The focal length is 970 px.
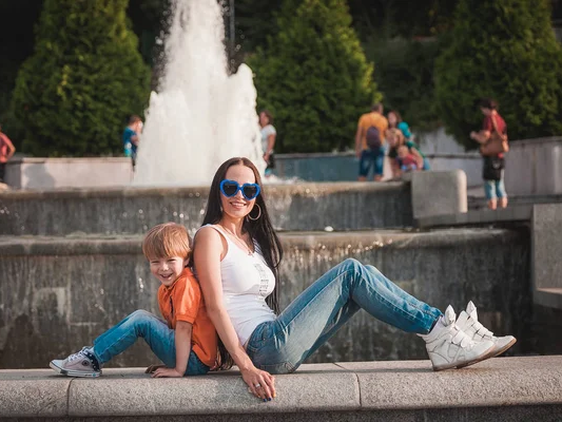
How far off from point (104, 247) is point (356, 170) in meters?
12.4

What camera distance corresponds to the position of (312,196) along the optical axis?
10.5 metres

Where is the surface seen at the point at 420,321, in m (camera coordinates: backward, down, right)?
(-4.24, 0.48, 0.61)

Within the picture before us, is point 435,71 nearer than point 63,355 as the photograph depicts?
No

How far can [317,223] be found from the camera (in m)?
10.6

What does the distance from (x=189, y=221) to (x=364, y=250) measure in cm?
291

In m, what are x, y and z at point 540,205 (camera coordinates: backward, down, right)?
(-7.73, -0.05, 2.06)

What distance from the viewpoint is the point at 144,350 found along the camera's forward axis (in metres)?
7.42

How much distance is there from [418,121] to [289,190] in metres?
16.5

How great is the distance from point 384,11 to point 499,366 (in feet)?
98.0

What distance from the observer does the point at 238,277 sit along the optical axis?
4.31m

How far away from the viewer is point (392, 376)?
409 centimetres

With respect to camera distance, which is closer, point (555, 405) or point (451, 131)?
point (555, 405)

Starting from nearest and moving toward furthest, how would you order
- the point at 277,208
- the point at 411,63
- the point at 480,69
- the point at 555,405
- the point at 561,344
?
1. the point at 555,405
2. the point at 561,344
3. the point at 277,208
4. the point at 480,69
5. the point at 411,63

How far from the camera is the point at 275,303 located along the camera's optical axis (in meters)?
4.62

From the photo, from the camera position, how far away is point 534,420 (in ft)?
13.8

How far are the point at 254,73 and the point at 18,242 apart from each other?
48.6 ft

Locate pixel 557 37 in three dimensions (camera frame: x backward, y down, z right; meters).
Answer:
(-29.11, -5.18, 8.25)

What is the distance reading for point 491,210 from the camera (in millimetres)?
8601

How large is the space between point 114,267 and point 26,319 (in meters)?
0.79

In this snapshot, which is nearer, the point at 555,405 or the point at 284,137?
the point at 555,405

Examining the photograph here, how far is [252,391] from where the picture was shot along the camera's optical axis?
3999 mm

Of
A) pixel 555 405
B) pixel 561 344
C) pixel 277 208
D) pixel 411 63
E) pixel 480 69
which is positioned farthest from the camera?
pixel 411 63
